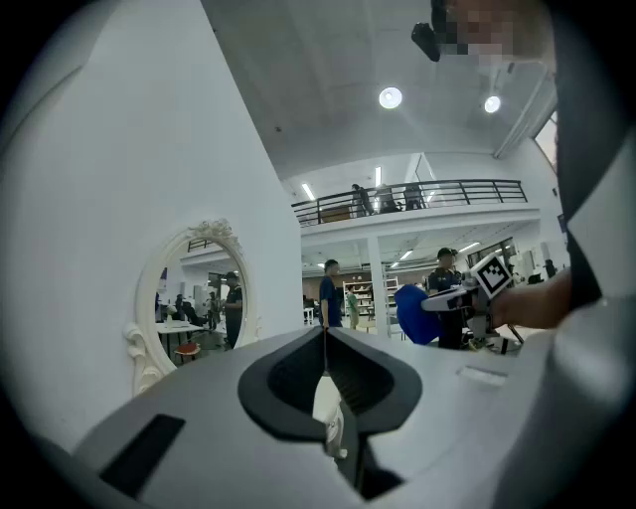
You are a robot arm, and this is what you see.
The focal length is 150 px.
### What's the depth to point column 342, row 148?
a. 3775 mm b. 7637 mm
a. 3775 mm

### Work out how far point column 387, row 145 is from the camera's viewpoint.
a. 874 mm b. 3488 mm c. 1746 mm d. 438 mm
b. 3488 mm

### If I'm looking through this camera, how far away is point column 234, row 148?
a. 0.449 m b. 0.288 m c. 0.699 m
c. 0.699 m

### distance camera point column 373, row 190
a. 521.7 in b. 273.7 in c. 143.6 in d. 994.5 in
c. 143.6 in

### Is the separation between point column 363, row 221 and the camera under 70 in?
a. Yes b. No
b. No

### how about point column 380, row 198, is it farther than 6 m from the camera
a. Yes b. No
b. No

